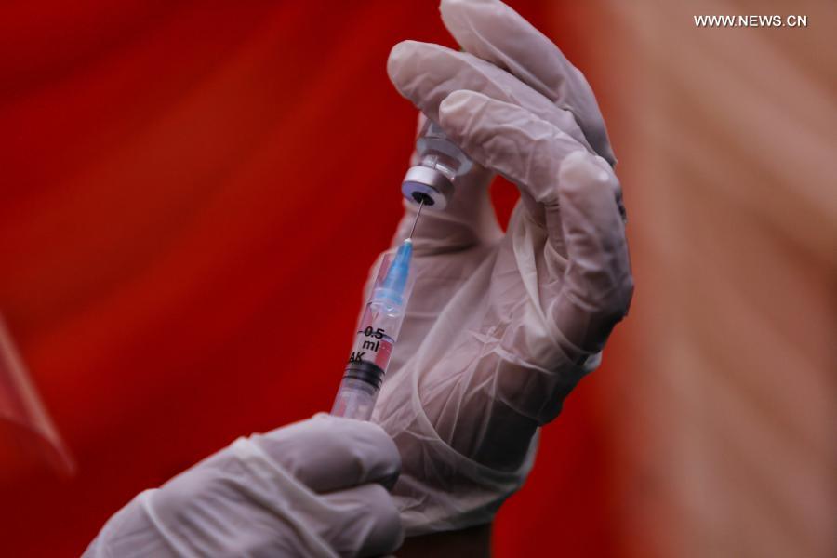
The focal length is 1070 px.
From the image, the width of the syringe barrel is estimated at 0.4 inches.
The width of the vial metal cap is 0.6 inches.
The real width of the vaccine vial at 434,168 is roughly 0.6 inches.
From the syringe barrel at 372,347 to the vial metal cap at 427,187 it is 1.8 inches.
